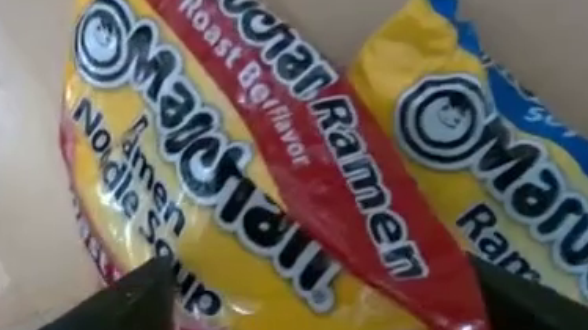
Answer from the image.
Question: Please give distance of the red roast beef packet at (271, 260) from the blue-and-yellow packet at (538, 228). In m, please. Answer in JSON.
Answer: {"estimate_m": 0.063}

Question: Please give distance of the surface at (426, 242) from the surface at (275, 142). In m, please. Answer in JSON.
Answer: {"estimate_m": 0.034}

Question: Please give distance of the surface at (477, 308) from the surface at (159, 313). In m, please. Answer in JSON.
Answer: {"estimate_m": 0.054}

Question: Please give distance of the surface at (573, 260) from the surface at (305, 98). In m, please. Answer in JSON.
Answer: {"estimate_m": 0.070}

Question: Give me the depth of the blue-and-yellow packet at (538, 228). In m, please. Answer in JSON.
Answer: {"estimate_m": 0.118}

